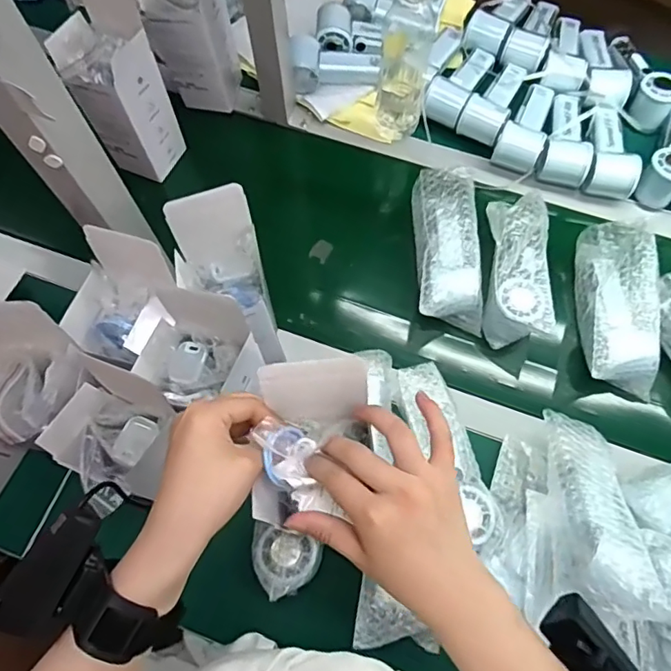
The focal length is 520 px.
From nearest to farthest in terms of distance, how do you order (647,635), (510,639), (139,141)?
1. (510,639)
2. (647,635)
3. (139,141)

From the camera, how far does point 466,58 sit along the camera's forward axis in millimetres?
777

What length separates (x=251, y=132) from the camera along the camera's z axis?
84.9 cm

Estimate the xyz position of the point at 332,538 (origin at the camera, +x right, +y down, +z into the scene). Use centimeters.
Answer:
(-0.2, 12.3, 31.7)

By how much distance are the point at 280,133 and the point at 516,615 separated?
774 millimetres

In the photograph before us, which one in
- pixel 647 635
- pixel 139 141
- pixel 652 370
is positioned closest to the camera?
pixel 647 635

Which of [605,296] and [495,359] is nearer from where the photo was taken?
[605,296]

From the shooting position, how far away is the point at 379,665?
420 mm

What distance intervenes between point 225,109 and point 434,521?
27.04 inches

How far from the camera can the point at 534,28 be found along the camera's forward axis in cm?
79.4

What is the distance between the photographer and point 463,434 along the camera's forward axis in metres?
0.548

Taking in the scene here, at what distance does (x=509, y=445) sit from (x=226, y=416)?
1.139 feet

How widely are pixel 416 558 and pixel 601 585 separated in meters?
0.242

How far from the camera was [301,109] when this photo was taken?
77.3 cm

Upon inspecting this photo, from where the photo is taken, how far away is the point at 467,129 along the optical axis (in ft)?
2.388

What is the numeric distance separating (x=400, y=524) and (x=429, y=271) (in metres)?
0.387

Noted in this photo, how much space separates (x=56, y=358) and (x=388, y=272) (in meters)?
0.872

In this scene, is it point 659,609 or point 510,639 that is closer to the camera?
point 510,639

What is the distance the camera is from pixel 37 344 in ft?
1.461

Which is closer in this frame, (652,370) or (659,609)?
(659,609)

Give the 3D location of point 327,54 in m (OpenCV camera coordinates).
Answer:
(-0.011, -0.408, 0.761)

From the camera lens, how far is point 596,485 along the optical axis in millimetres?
501

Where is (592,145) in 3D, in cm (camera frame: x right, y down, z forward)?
(34.3, -25.3, 68.9)
